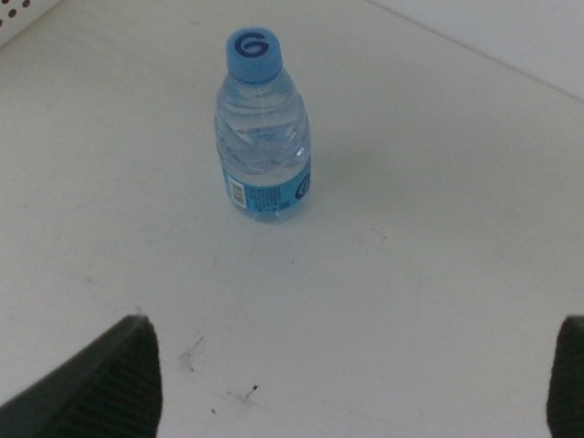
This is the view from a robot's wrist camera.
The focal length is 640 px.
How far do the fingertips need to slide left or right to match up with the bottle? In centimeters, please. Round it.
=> Seen from the wrist camera, the bottle is offset from the fingertips by 5 centimetres left.
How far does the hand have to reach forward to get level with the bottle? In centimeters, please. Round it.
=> Along the tool axis, the bottle sits beyond the tool tip by 28 centimetres.
